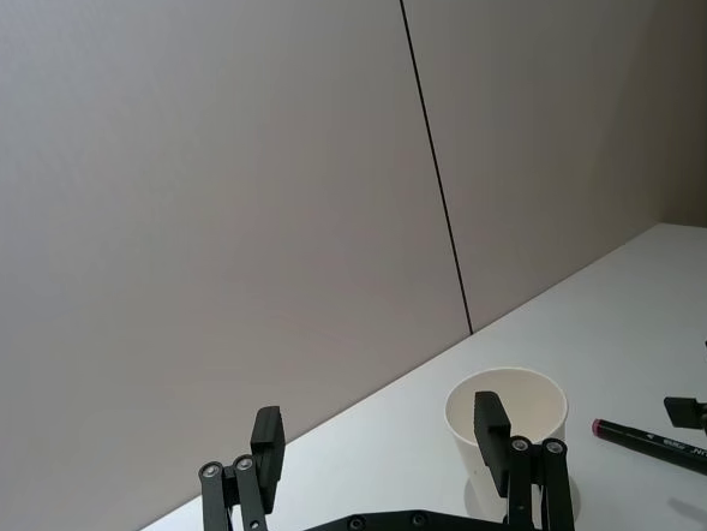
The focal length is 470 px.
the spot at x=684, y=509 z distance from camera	14.2 in
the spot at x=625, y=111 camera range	27.7 in
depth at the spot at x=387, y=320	22.7 in
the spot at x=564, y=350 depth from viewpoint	22.2 in
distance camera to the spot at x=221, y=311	18.8 in
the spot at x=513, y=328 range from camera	24.9 in
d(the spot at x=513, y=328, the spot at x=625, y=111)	15.1 in
